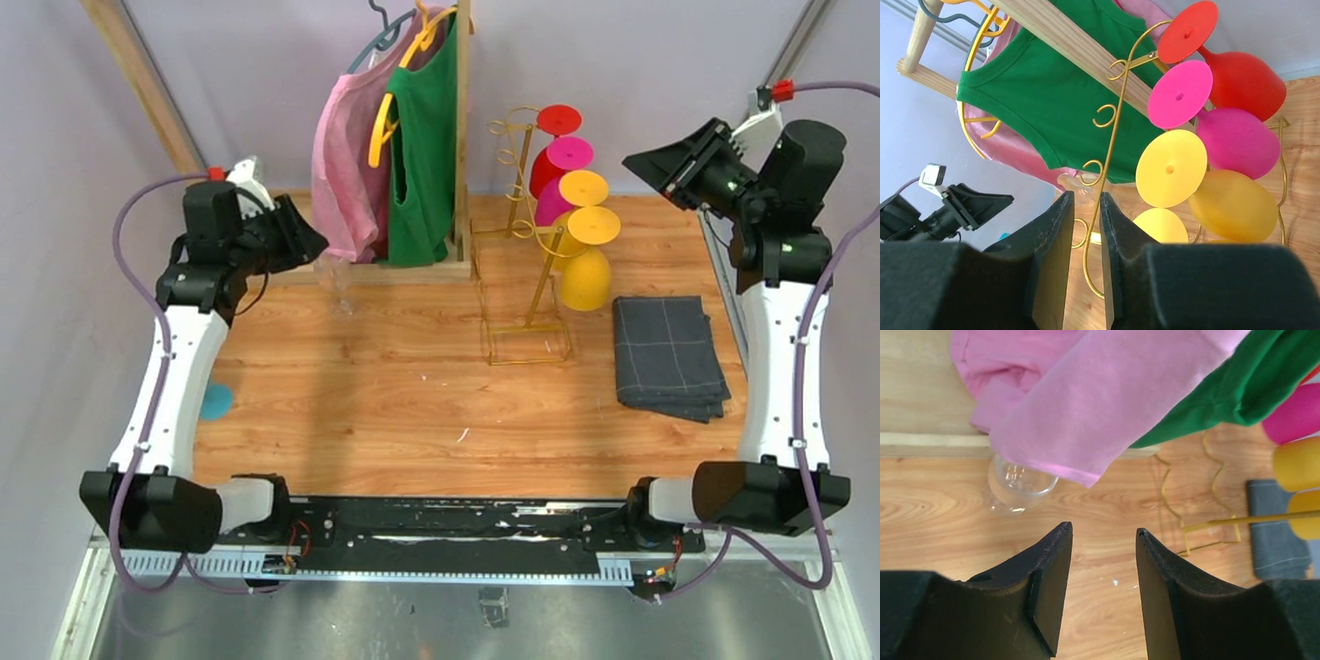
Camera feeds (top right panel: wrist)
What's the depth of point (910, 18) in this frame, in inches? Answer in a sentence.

Along the camera's viewing axis, point (910, 18) is 30.4in out.

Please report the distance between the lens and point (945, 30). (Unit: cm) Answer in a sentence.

Point (945, 30) lies at roughly 80.6cm from the camera.

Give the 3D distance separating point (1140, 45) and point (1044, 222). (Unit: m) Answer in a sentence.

As the crow flies, point (1140, 45) to point (1044, 222) is 0.460m.

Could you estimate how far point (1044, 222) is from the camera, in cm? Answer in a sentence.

The camera sees point (1044, 222) at a depth of 9.8cm.

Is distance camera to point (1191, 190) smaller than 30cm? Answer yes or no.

Yes

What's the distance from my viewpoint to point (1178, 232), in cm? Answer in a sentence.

The z-distance from the camera to point (1178, 232) is 20.9cm.

